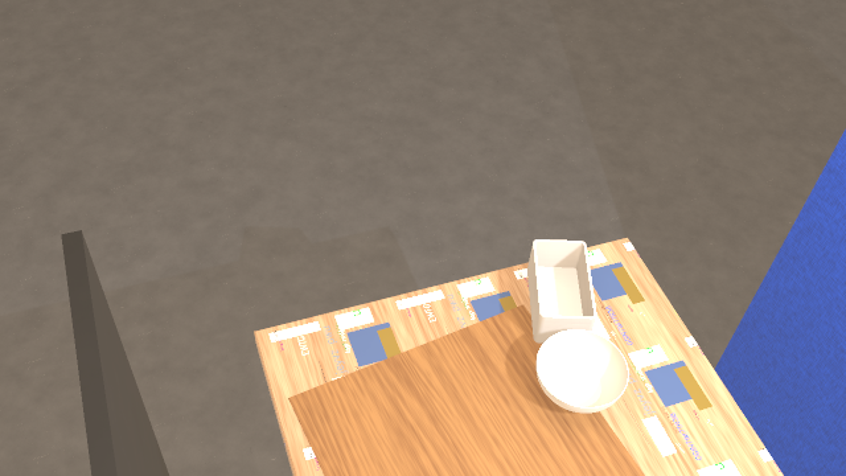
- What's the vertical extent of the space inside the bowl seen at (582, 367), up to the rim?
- 4.0 cm
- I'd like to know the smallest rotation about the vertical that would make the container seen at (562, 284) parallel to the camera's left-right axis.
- 90 degrees
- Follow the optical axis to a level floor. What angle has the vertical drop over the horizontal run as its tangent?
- 49 degrees
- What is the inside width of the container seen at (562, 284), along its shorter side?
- 6.4 cm
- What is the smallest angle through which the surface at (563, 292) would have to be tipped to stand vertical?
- 90 degrees
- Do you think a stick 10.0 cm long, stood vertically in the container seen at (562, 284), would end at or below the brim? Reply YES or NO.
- NO
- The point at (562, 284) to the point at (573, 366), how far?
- 12.9 cm
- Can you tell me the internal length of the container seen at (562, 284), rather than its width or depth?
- 12.0 cm
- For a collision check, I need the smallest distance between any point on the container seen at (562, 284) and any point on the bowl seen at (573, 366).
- 0.8 cm
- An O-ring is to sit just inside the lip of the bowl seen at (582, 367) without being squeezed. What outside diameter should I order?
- 10.8 cm
